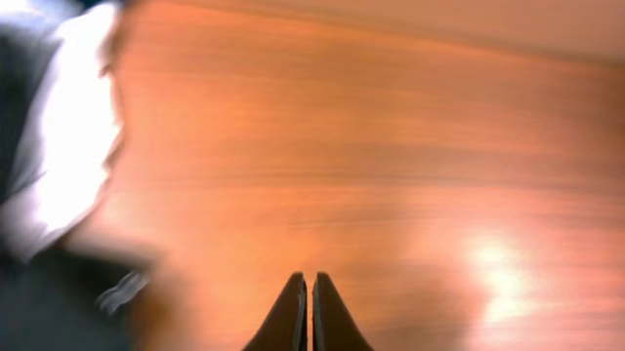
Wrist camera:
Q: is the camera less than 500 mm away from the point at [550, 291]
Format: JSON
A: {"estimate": true}
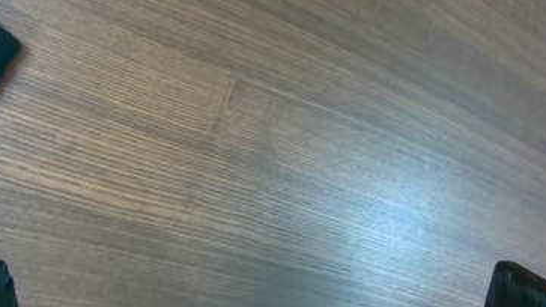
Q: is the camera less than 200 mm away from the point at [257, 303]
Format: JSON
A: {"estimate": false}
